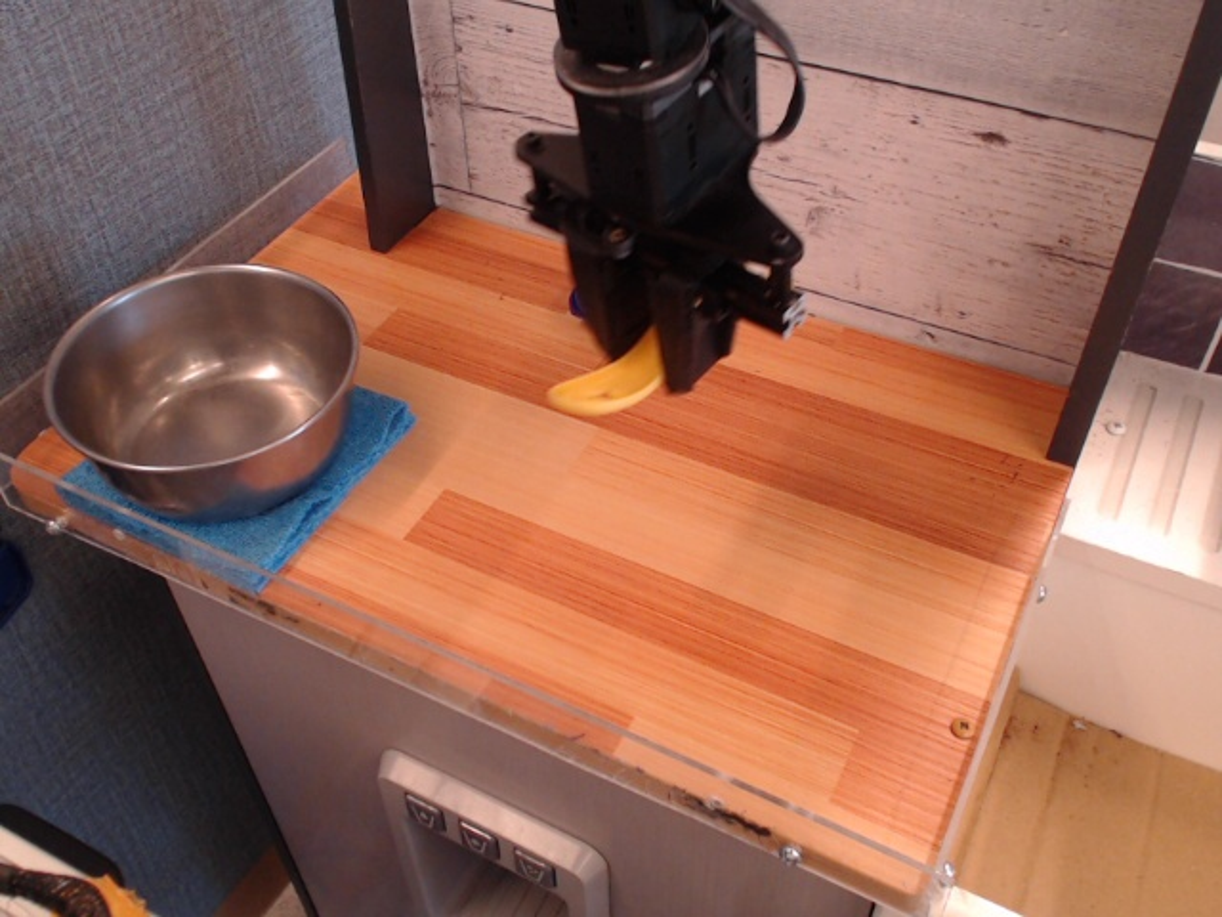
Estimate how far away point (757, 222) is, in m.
0.318
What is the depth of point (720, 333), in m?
0.369
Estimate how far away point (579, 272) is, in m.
0.359
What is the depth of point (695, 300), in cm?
33.0
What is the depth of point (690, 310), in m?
0.333
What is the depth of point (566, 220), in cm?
35.2
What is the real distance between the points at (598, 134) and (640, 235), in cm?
4.4
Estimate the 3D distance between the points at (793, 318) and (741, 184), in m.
0.041
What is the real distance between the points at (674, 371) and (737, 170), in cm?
6.4
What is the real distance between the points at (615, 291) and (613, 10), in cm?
10.3
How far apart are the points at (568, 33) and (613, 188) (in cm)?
4.7
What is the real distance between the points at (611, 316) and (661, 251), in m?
0.034
